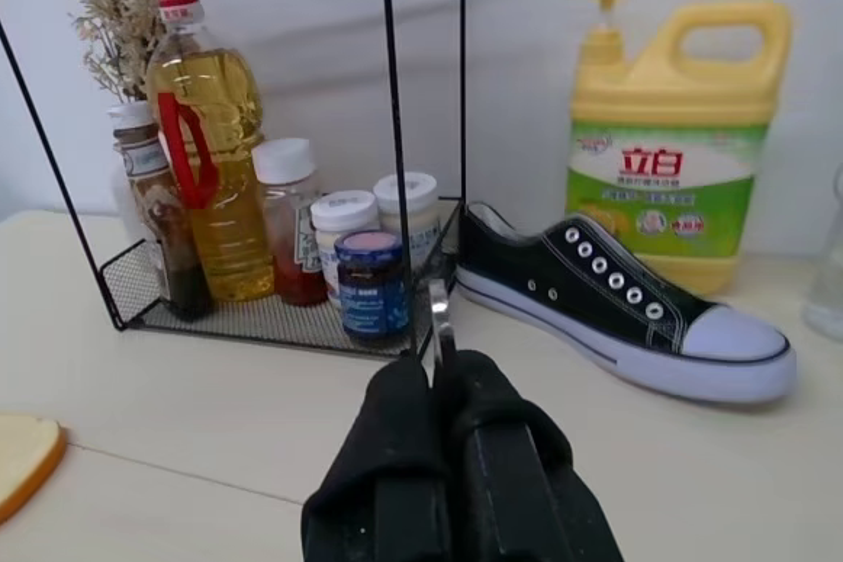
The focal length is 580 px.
Relative to the camera, the handle located at x=196, y=193 sits at a depth of 0.488 m.
The estimate for the length of the handle located at x=196, y=193 is 0.093 m.
